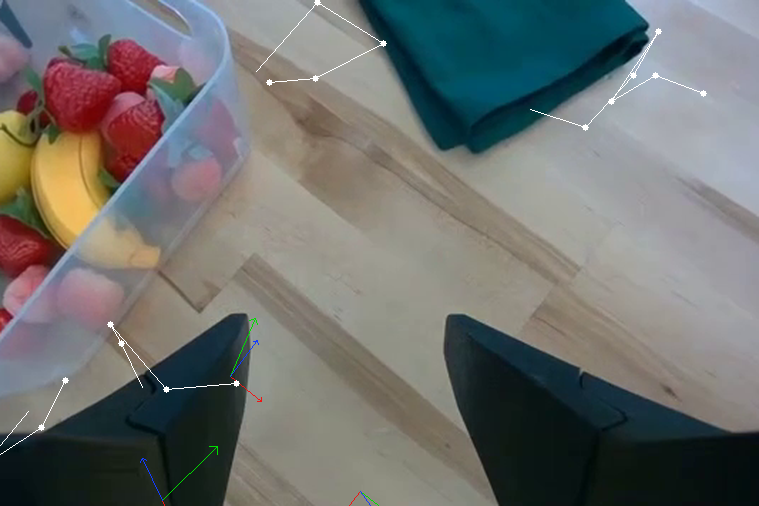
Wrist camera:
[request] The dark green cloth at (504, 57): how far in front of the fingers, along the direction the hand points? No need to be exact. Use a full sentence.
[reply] Projected onto the approach axis, the distance from the fingertips to the dark green cloth at (504, 57) comes to 175 mm.
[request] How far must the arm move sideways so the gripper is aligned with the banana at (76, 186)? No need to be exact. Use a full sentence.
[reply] The TCP must translate sideways to align with the banana at (76, 186), by 131 mm to the left.
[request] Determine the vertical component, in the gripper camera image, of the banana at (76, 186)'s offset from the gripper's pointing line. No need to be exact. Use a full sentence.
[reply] Looking through the wrist camera, the vertical separation between the gripper's forward line and the banana at (76, 186) is 8 mm up.
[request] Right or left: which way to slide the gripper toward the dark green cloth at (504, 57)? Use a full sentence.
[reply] Aligning the TCP with the dark green cloth at (504, 57) requires a shift to the right.
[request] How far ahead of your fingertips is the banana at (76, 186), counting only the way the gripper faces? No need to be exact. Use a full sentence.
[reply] The approach depth from the fingertips to the banana at (76, 186) is about 132 mm.
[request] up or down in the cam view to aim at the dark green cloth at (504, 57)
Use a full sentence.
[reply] For the jaws to point directly at the dark green cloth at (504, 57), the camera frame direction is up.
